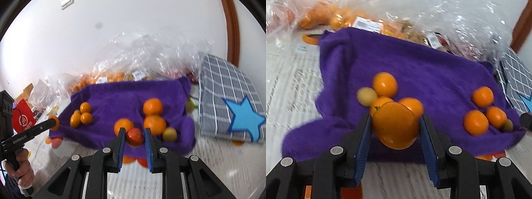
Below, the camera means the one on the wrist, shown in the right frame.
To pick up the yellowish fruit at pixel (366, 96), how wide is it across?
[1] 243 mm
[2] 53 mm
[3] 24 mm
[4] 113 mm
Answer: 3
Who's farther from the camera here, the purple towel at pixel (420, 66) or the yellowish fruit at pixel (366, 96)?
[1] the yellowish fruit
[2] the purple towel
Answer: 2
How far from the yellowish fruit at pixel (366, 96) is the purple towel at pixel (420, 66)?
[1] 48 mm
[2] 87 mm
[3] 26 mm
[4] 159 mm
Answer: 4
